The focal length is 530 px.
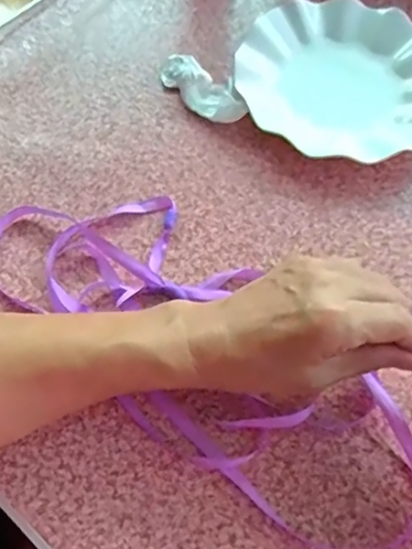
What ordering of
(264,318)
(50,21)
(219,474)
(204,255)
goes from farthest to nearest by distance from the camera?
(50,21) → (204,255) → (219,474) → (264,318)

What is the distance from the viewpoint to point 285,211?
1.384 ft

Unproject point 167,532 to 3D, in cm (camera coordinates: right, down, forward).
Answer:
(-2.3, 15.4, 32.3)

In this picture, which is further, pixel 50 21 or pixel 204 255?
pixel 50 21

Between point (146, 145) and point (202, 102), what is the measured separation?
0.203 ft

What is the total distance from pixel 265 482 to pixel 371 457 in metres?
0.07

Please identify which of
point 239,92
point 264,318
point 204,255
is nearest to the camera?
point 264,318

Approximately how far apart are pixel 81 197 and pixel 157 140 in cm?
8.3

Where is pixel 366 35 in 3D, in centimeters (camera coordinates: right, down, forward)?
(14.5, -21.6, 48.0)

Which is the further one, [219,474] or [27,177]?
[27,177]

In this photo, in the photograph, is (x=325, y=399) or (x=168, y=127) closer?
(x=325, y=399)

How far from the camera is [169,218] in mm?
410

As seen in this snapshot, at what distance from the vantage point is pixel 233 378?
30.3 centimetres

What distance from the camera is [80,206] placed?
1.380 feet

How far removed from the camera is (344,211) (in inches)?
16.61

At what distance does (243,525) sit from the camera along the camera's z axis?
1.069 feet

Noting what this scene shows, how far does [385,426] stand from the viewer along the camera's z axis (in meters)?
0.35

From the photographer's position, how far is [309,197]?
0.43 meters

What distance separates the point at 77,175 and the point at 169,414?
0.683ft

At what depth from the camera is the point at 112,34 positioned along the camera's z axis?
1.642ft

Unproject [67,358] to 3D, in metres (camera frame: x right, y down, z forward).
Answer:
(-0.080, 0.048, 0.308)

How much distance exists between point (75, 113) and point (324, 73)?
224mm

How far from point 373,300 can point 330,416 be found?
0.10 meters
